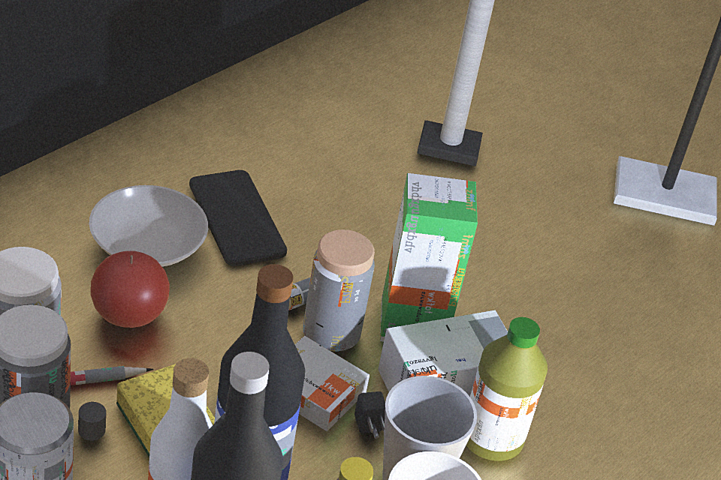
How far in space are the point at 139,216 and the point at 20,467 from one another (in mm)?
454

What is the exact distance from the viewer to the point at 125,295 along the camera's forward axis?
1585mm

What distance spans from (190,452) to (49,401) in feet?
0.530

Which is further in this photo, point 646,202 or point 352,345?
point 646,202

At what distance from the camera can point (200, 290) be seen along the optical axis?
1.694 m

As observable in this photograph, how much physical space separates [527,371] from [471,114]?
59.0cm

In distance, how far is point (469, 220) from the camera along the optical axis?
1.554 m

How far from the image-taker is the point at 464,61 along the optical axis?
6.040 feet

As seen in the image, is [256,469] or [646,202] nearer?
[256,469]

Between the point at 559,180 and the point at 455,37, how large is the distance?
1.032 feet

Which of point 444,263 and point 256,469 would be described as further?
point 444,263

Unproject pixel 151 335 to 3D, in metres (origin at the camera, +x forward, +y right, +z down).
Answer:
(1.633, -0.224, 0.102)

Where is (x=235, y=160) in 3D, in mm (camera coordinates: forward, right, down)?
(1868, -153, -97)

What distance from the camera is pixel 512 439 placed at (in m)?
1.550

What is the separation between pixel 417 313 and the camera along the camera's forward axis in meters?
1.642

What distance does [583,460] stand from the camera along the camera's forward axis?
1.586m

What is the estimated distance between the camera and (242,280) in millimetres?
1714

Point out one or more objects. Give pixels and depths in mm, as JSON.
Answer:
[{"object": "box", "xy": [327, 384], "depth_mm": 1576}, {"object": "jar", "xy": [339, 289], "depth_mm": 1583}]
